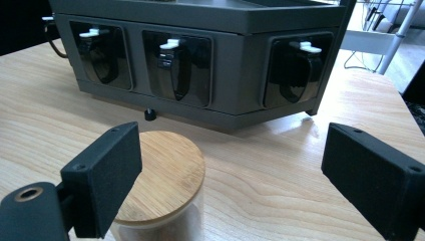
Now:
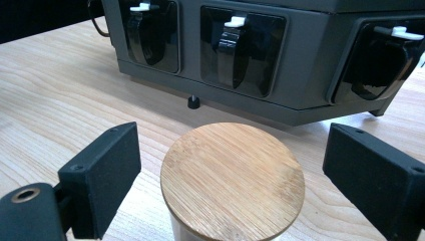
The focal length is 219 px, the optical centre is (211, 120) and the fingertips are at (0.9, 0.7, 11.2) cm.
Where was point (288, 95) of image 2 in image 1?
[225, 103]
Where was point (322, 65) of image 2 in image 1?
[248, 76]
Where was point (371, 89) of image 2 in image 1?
[296, 94]
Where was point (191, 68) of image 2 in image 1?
[142, 85]
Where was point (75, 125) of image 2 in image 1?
[34, 144]
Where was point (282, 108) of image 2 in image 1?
[222, 115]
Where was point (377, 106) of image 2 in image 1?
[309, 107]
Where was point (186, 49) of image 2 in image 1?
[136, 68]
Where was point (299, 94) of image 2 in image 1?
[233, 102]
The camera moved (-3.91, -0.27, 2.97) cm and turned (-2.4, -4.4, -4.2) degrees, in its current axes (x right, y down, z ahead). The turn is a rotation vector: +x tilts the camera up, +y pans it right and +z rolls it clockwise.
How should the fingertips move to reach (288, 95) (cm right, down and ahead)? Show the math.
Match in image 1: (225, 103)
Lens distortion: small
Without the rotation = (225, 103) rotated by (2.4, 4.4, 4.2) degrees = (244, 95)
Parallax in x = 244 − 288 = -44 px
Pixels from centre = 244 − 211 = 33 px
Depth = (focal length × move right − pixels from centre × move ahead) / parallax = (219 × (-3.91) − 33 × 2.97) / (-44) = (-856.29 − 98.01) / (-44) = -954.3 / (-44) = 21.7 cm
Right of the camera = (x − centre x) × depth / focal length = (288 − 211) × 21.7 / 219 = 7.6 cm
Down from the camera = (y − centre y) × depth / focal length = (95 − 120) × 21.7 / 219 = -2.5 cm
From the fingertips = (right, down, depth) − fingertips = (7.6, -2.5, 21.7) − (0.9, 0.7, 11.2) = (6.7, -3.2, 10.5) cm
Between the fingers? no
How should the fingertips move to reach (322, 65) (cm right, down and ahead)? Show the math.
Match in image 1: (248, 76)
Lens distortion: small
Without the rotation = (248, 76) rotated by (2.4, 4.4, 4.2) degrees = (270, 69)
Parallax in x = 270 − 322 = -52 px
Pixels from centre = 270 − 211 = 59 px
Depth = (focal length × move right − pixels from centre × move ahead) / parallax = (219 × (-3.91) − 59 × 2.97) / (-52) = (-856.29 − 175.23) / (-52) = -1031.52 / (-52) = 19.8 cm
Right of the camera = (x − centre x) × depth / focal length = (322 − 211) × 19.8 / 219 = 10.0 cm
Down from the camera = (y − centre y) × depth / focal length = (65 − 120) × 19.8 / 219 = -5.0 cm
From the fingertips = (right, down, depth) − fingertips = (10.0, -5.0, 19.8) − (0.9, 0.7, 11.2) = (9.1, -5.7, 8.6) cm
Between the fingers? no
